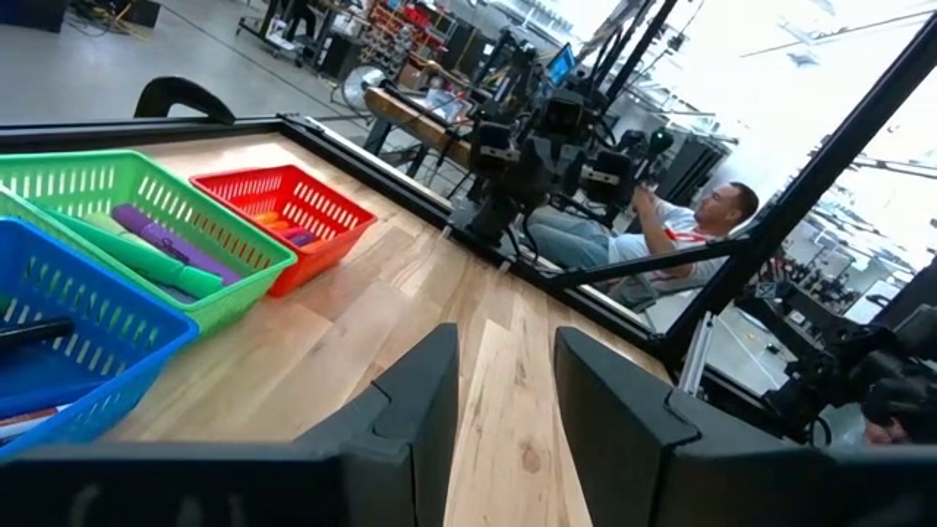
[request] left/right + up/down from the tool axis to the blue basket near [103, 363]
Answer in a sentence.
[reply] Aiming the tool tip at the blue basket without moving forward requires 20.4 centimeters left and 7.6 centimeters down.
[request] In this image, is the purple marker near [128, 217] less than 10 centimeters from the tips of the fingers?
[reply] no
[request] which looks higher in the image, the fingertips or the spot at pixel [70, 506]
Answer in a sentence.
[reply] The fingertips are higher in the image.
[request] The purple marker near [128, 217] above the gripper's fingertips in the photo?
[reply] Yes.
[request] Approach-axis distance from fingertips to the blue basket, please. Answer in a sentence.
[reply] The axial distance from the jaws to the blue basket is 11.8 centimeters.
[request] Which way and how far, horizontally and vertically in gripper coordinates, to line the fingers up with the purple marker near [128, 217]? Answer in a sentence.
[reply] Aligning the claw with the purple marker near [128, 217] in gripper coordinates takes 25.4 centimeters left and 2.5 centimeters down.
